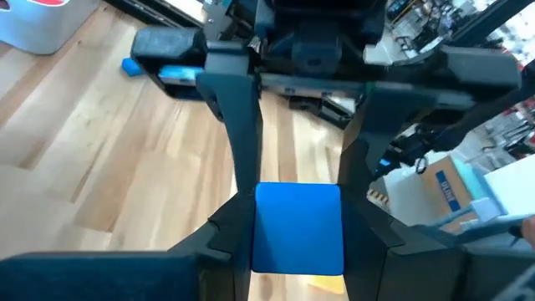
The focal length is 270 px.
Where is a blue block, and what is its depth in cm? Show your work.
Location: (298, 241)
Opposite edges: (297, 274), (300, 183)
Size in pixels = sqrt((300 - 297)^2 + (274 - 183)^2) = 91 px
Physical size: about 2.9 cm
Depth = focal length * physical size / size in pixels = 270 * 2.9 / 91 = 8.6 cm
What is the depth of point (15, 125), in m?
0.284
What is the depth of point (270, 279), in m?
0.361
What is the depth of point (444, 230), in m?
1.452
